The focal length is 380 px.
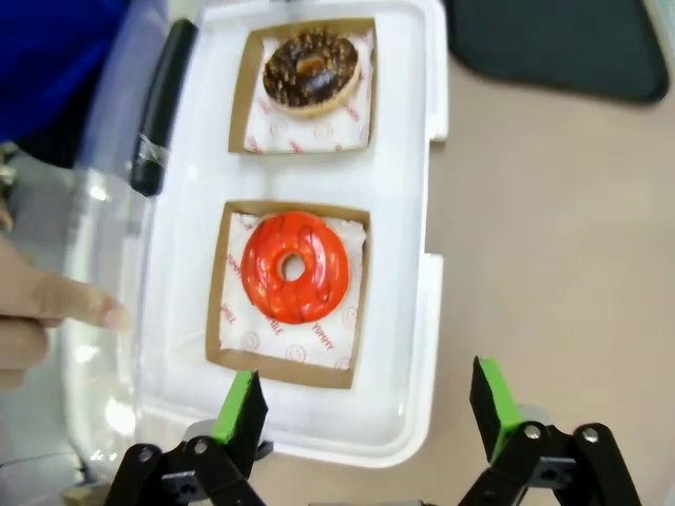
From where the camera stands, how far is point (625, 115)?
0.946ft

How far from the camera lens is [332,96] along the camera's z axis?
0.317 metres

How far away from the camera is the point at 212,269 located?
32.0 cm

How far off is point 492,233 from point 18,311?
32.9 cm

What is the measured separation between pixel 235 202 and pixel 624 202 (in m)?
0.359

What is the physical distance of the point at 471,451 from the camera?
29.5 cm

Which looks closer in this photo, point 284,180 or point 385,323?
point 385,323

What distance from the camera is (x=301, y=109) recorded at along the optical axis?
0.322 metres

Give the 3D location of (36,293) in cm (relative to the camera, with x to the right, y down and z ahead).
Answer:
(-12.6, 1.5, 12.5)

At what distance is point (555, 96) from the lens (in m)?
0.305

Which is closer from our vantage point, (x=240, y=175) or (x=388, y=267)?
(x=388, y=267)

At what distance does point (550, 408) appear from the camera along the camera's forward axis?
284 millimetres

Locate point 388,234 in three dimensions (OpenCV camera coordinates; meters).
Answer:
(0.043, -0.020, 0.322)

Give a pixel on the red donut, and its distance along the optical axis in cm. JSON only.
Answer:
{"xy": [294, 267], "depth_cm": 33.0}

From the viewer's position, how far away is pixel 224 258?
331mm

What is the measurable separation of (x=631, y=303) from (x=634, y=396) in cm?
9.1

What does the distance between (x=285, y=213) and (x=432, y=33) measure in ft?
0.733
